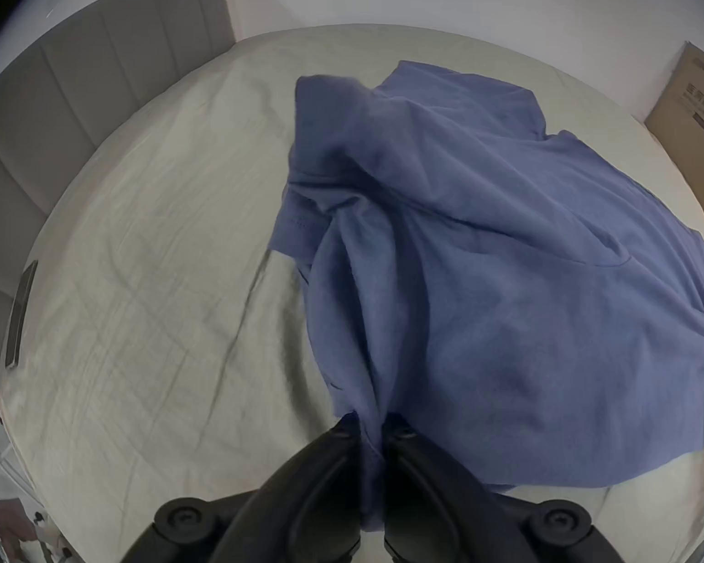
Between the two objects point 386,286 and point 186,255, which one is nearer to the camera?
point 386,286

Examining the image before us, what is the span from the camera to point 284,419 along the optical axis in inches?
4.31

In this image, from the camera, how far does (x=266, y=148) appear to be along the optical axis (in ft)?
0.657

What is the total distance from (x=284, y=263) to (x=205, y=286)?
5.2 cm

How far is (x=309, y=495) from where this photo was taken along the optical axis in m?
0.051

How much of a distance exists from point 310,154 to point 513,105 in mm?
259

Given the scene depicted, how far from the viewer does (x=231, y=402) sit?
0.114 meters

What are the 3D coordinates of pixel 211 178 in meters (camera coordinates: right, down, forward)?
(-0.119, -0.089, 0.190)

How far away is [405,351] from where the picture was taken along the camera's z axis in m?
0.104

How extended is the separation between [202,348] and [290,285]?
0.062 metres

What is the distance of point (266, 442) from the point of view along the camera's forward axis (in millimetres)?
105

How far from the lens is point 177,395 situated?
0.116 m

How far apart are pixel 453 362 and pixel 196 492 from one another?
15.2cm

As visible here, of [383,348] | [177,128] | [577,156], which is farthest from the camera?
[177,128]

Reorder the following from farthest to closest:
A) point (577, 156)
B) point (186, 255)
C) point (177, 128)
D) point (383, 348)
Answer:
point (177, 128) → point (577, 156) → point (186, 255) → point (383, 348)

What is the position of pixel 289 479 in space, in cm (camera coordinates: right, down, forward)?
(-1.8, 5.3, 5.6)

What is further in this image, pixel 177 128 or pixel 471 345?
pixel 177 128

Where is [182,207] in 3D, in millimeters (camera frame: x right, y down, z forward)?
(-138, -62, 178)

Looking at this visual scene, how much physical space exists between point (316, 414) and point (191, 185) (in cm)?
20.6

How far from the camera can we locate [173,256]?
0.157m

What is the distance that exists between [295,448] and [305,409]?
20 millimetres

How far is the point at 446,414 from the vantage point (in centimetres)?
10.0

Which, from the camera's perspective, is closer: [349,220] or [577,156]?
[349,220]
